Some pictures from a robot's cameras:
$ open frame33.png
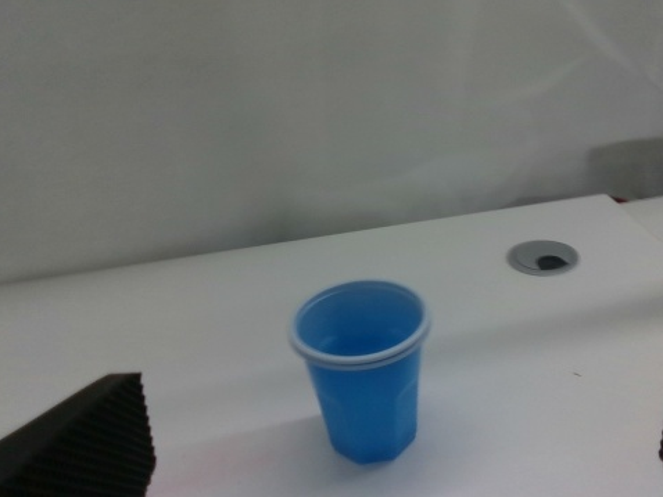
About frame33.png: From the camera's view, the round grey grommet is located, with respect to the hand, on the right.
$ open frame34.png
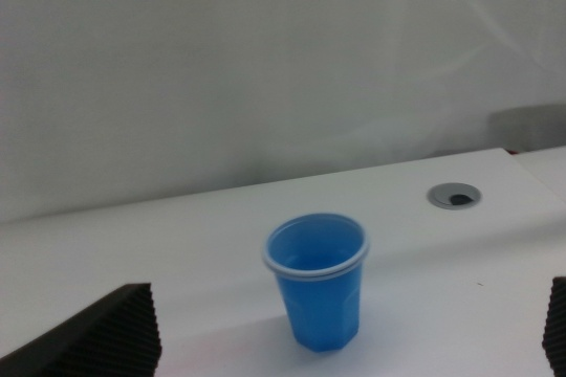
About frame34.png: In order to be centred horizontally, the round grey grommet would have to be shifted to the left.
